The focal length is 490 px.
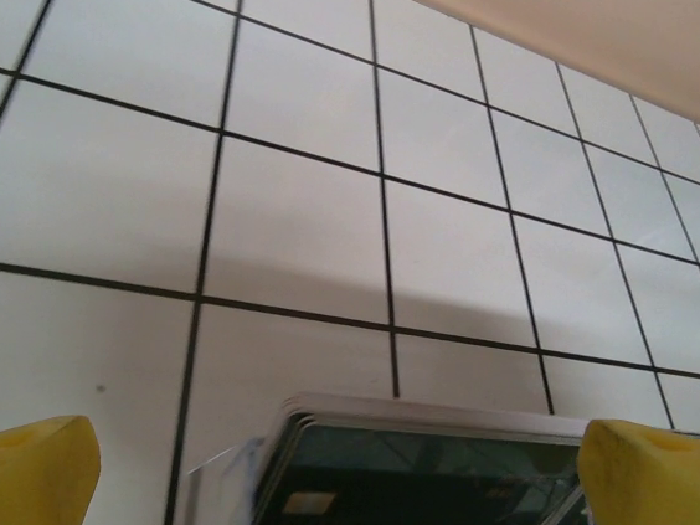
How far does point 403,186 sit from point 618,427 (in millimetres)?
236

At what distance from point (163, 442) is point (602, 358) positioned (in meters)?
0.266

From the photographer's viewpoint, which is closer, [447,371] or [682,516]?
[682,516]

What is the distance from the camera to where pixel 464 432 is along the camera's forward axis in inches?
4.41

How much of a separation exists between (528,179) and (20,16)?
1.095 feet

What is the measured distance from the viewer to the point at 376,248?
0.910ft

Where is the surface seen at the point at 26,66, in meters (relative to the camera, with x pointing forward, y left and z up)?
(0.234, 0.159, 0.097)

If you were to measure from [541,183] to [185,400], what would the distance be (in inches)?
11.81

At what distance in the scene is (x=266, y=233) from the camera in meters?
0.250

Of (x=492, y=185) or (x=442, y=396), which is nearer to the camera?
(x=442, y=396)

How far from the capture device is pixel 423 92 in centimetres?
36.4

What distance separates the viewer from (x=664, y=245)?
409 mm

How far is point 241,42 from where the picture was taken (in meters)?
0.306

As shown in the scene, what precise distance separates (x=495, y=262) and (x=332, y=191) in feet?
0.377

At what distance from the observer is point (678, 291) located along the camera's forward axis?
0.388 metres

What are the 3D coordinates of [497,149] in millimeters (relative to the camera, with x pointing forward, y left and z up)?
(370, -110, 84)

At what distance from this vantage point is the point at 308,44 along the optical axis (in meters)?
0.332

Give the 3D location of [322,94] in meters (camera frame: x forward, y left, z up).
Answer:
(0.315, 0.018, 0.108)

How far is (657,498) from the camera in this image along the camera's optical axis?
0.075 metres

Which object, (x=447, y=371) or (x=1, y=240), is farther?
(x=447, y=371)

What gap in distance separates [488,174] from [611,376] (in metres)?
0.155

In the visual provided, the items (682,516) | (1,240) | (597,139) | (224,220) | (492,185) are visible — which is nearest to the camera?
(682,516)

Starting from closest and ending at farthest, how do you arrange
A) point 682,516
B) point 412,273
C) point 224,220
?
point 682,516 < point 224,220 < point 412,273
